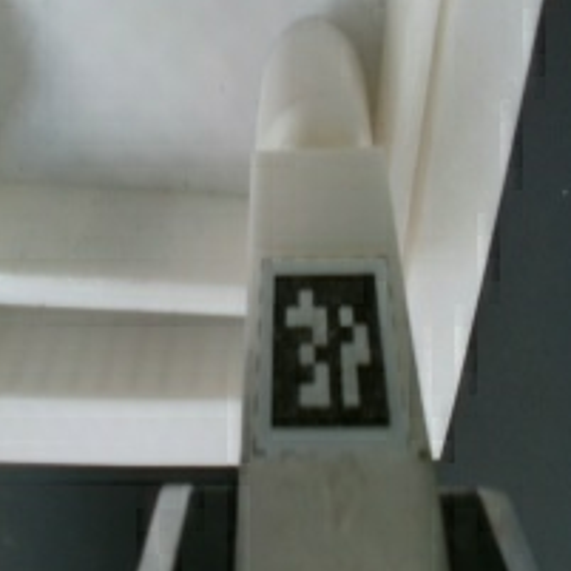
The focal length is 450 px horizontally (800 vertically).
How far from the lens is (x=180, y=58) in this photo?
135mm

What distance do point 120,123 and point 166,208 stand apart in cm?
2.0

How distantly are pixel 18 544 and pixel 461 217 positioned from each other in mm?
238

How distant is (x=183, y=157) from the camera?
149 millimetres

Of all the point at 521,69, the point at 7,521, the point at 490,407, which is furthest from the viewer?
the point at 7,521

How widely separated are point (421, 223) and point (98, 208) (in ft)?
0.339

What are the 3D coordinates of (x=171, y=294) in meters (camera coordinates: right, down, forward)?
(-0.035, 0.001, 0.139)

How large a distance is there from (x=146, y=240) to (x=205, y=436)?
43 mm

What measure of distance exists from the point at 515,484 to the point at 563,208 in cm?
9.4

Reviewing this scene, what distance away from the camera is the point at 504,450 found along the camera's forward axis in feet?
0.674

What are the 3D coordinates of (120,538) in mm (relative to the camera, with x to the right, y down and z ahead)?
(-84, 73, 235)

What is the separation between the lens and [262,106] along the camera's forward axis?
12.8 centimetres

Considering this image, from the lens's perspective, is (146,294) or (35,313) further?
(35,313)

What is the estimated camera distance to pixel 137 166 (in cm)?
15.0

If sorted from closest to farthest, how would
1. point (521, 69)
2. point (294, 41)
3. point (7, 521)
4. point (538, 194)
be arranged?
point (521, 69), point (294, 41), point (538, 194), point (7, 521)

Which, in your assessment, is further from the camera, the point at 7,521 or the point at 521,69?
the point at 7,521

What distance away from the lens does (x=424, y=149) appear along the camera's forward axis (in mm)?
112

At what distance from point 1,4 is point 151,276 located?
60mm

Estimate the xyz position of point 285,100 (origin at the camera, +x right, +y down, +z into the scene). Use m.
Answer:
(0.000, -0.028, 0.119)

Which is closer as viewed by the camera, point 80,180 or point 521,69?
point 521,69

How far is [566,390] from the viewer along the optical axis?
0.189 m

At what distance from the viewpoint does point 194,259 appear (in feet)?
0.469

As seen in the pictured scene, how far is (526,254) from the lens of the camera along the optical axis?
6.36 inches
